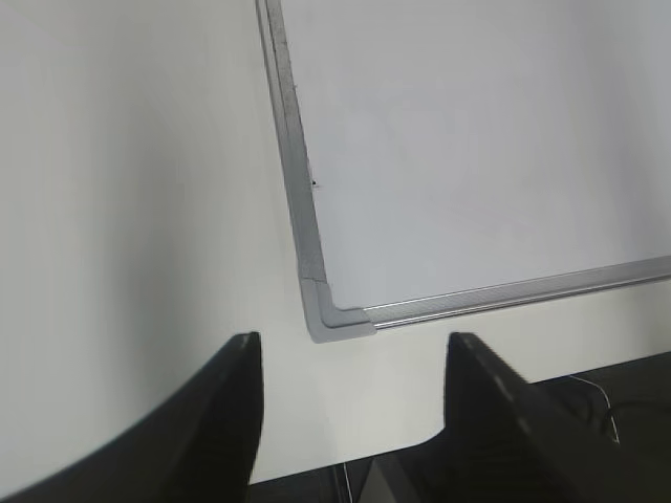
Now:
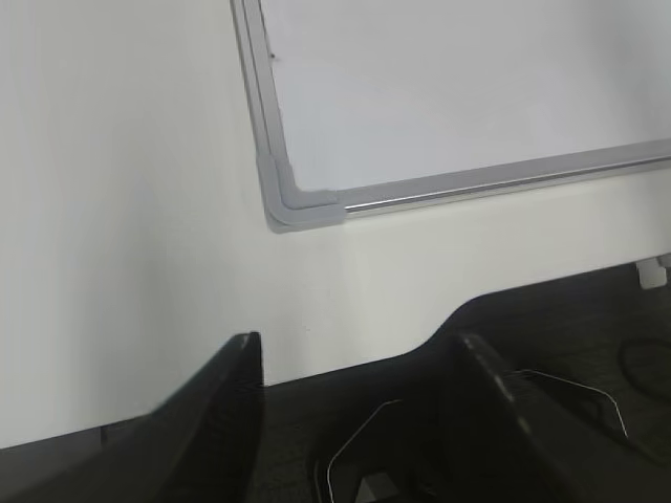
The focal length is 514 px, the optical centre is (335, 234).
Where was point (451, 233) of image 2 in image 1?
hidden
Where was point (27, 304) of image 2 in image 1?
[115, 406]
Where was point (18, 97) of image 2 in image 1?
[95, 223]
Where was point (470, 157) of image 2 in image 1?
[484, 276]
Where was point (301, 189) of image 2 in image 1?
[337, 306]
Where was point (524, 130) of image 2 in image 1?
[534, 250]
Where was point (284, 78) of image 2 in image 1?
[323, 203]
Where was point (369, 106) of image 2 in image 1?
[397, 229]
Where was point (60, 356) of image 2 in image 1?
hidden
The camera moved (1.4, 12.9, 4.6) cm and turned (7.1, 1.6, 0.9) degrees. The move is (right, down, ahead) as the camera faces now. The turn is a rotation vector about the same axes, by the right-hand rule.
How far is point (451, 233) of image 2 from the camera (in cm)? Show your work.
In image 1: hidden, so can't triangulate
Estimated depth ≈ 33.3 cm
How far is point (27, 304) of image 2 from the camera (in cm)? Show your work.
In image 1: (115, 406)
Lens distortion: small
With the camera's turn undone = (115, 406) rotated by (-7.1, -1.6, -0.9) degrees = (89, 487)
Disparity in y = 487 − 304 = 183 px
Pixels from centre = 487 − 234 = 253 px
Depth = (focal length × move down − pixels from centre × move ahead) / disparity = (514 × 12.9 − 253 × 4.6) / 183 = (6630.6 − 1163.8) / 183 = 5466.8 / 183 = 29.9 cm
